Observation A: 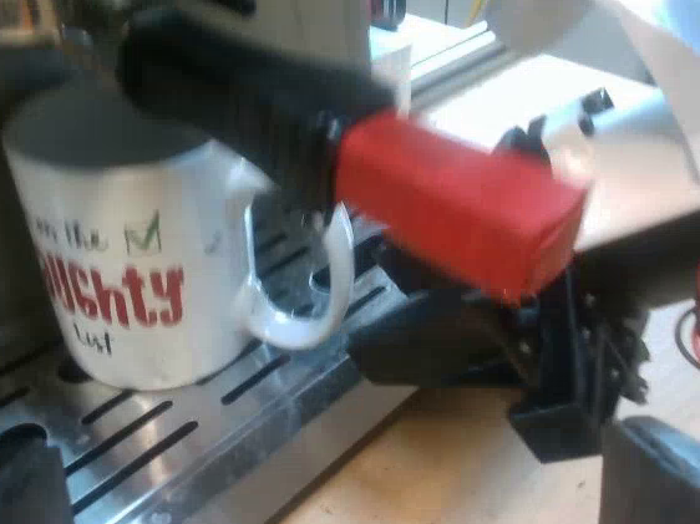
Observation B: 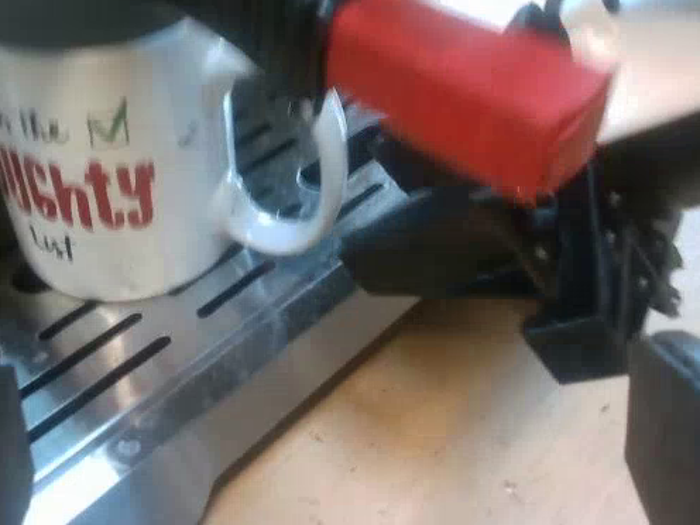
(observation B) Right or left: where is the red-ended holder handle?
right
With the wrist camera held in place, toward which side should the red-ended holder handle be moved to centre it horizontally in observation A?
left
